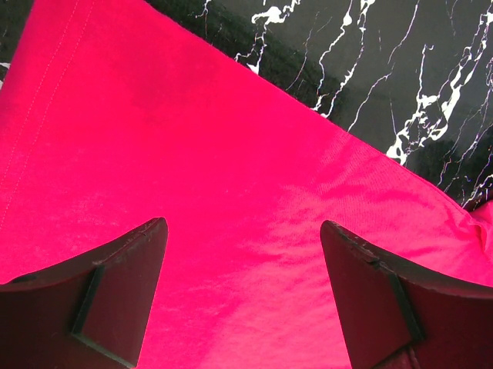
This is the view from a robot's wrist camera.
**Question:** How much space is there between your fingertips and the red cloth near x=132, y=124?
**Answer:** approximately 3.7in

